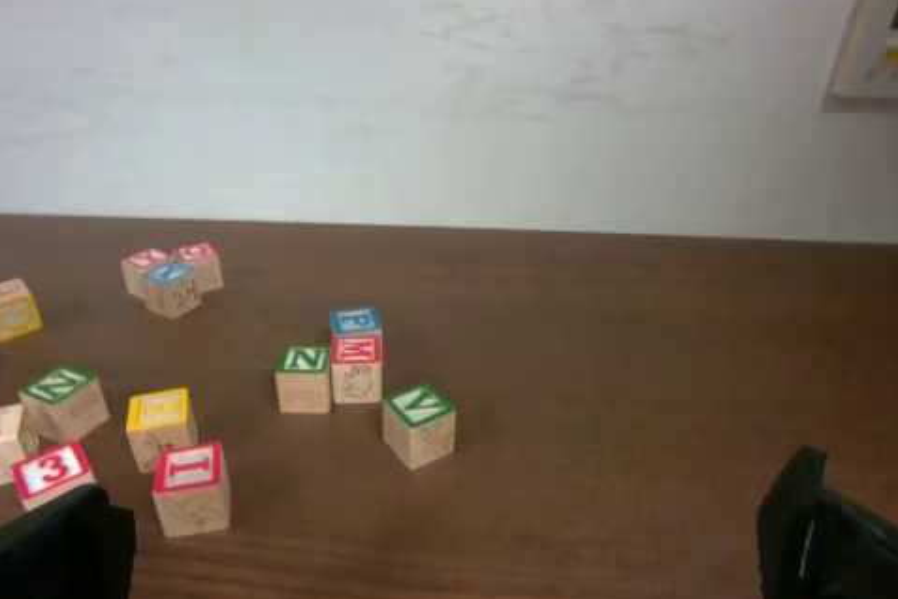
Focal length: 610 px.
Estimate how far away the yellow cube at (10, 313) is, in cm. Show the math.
True size ≈ 4.0 cm
Edge pixels: (1, 284), (18, 335)
Size in pixels = √((18 - 1)² + (335 - 284)²) = 54 px
Depth = focal length · true size / size in pixels = 610 · 4.0 / 54 = 45.2 cm
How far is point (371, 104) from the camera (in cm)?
57.0
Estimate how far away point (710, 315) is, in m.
0.478
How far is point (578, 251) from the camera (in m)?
0.579
